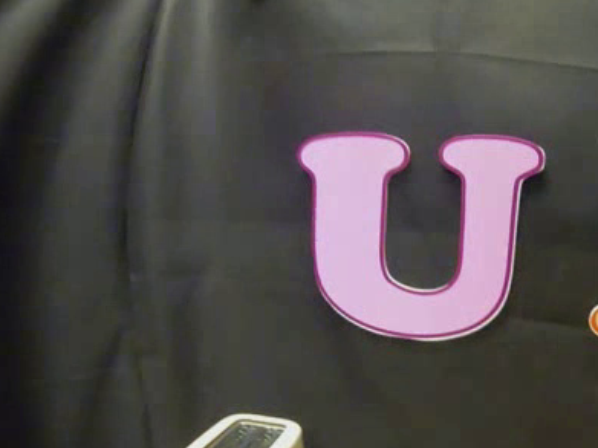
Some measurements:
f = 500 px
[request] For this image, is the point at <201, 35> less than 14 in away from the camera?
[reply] No.
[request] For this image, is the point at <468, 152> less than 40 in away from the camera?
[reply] Yes.
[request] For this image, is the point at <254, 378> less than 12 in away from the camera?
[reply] No.
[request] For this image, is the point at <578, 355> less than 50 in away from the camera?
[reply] Yes.
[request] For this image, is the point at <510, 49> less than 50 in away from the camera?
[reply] Yes.
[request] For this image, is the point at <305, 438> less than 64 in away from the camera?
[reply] Yes.
